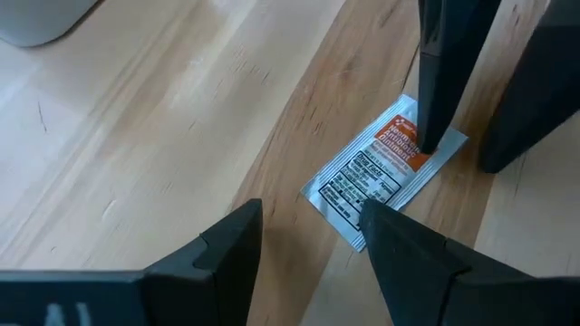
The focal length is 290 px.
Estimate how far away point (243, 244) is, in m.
0.075
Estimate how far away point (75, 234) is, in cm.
11.6
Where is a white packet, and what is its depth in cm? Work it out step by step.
Location: (379, 170)
Opposite edges: (354, 138), (413, 195)
Size in pixels = √((413 − 354)² + (195 − 138)²) = 82 px
Real size ≈ 3.1 cm
Depth = focal length × real size / size in pixels = 290 × 3.1 / 82 = 11.0 cm
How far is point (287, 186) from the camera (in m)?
0.114
